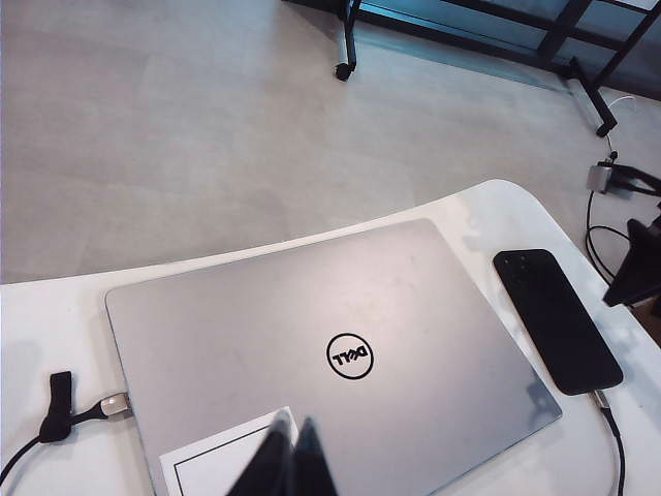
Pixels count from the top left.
depth reading for the white table at pixel (62, 310) (mm) = 359
the black phone at pixel (557, 320) tip-to-tip length (mm) = 161
the black phone at pixel (557, 320) distance from viewpoint (mm) = 484
